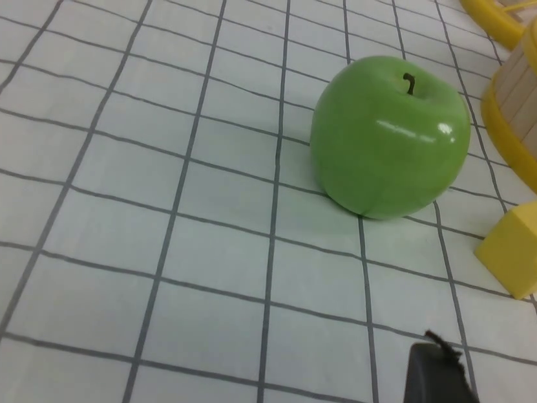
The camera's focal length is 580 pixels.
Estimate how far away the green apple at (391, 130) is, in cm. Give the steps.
Real size ≈ 7.7 cm
Opposite edges: (346, 207), (426, 71)
Size in pixels = √((426 − 346)² + (207 − 71)²) = 158 px
Distance from the camera = focal length × real size ÷ size in pixels = 580 × 7.7 ÷ 158 = 28.3 cm
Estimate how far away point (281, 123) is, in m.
0.345
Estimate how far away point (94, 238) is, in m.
0.246
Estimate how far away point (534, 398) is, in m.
0.260
